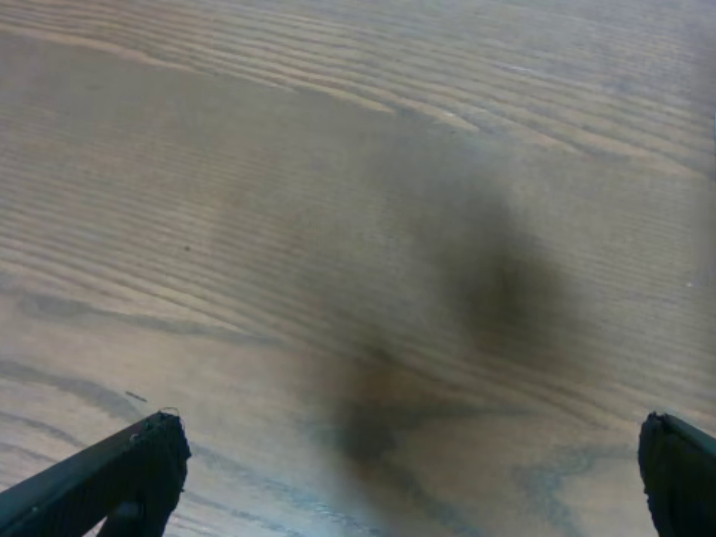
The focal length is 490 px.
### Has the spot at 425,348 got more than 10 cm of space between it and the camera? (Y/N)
Y

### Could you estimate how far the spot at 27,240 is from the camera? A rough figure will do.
33 cm

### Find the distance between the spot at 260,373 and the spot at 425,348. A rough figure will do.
9 cm

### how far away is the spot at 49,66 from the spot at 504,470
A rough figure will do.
43 cm

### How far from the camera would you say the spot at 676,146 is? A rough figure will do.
32 cm

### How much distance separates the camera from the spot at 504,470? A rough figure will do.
24 cm

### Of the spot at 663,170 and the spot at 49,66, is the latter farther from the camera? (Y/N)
Y

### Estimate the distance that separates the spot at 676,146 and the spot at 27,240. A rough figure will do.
43 cm

